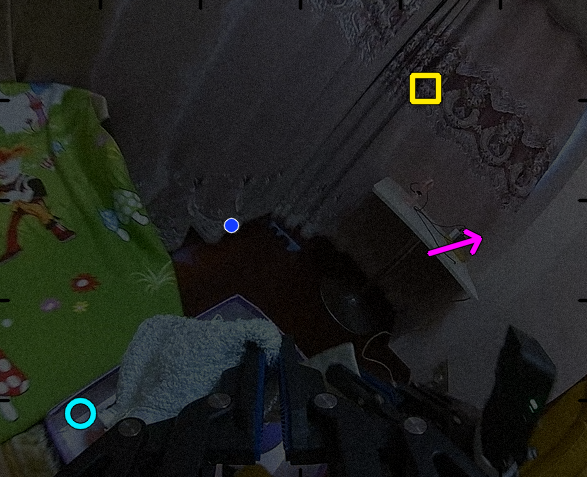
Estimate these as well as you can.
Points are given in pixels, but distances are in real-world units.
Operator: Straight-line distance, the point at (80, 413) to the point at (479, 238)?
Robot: 6.0 ft.
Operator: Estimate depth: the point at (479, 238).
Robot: 4.8 ft.
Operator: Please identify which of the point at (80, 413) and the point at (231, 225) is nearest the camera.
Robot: The point at (80, 413).
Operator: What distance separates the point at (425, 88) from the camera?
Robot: 4.3 ft.
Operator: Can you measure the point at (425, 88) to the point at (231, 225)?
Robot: 4.1 ft.
